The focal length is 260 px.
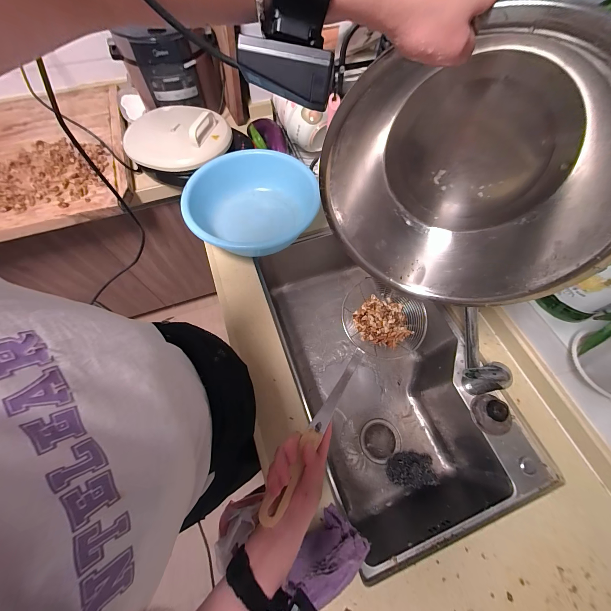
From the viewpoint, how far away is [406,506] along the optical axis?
2.065 feet

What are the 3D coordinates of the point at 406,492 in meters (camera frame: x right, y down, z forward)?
(0.256, 0.472, 0.667)

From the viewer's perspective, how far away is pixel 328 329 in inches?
34.27

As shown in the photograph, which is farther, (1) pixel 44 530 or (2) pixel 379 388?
(2) pixel 379 388

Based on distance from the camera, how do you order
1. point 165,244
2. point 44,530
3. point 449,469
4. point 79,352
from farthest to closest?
point 165,244, point 449,469, point 79,352, point 44,530

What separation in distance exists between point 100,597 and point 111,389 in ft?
0.39

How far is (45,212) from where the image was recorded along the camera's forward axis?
74.1cm

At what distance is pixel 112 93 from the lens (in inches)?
39.80

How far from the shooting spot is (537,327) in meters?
0.54

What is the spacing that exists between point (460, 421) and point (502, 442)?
9.7 cm

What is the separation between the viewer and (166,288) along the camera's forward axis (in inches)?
49.83

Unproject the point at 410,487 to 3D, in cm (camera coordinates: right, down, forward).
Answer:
(26.8, 46.4, 67.5)

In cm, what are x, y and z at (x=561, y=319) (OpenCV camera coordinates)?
(50.6, 2.8, 52.3)

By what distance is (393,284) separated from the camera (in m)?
0.44

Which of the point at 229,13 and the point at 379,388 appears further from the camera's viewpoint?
the point at 379,388

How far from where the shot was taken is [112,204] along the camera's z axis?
0.75 meters

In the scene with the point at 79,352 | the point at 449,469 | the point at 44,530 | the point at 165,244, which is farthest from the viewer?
the point at 165,244

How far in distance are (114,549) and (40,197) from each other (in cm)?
98.6

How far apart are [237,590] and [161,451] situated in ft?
0.66

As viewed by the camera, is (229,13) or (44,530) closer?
(44,530)

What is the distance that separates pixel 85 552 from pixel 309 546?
41.4 centimetres

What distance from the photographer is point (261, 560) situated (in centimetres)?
29.6

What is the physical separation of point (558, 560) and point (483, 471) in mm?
158
